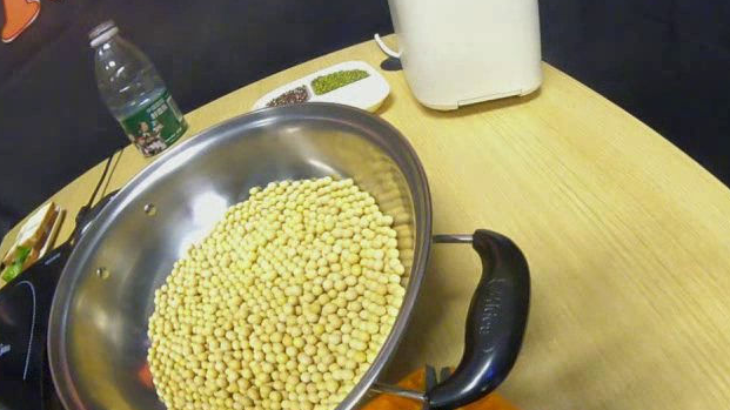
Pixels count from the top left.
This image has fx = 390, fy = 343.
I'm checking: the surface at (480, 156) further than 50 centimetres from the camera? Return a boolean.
False
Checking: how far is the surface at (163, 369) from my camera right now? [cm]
19.1
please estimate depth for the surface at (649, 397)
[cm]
10.7
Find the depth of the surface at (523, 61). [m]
0.261
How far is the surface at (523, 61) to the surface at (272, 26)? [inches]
18.1
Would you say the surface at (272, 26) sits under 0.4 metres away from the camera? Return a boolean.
False
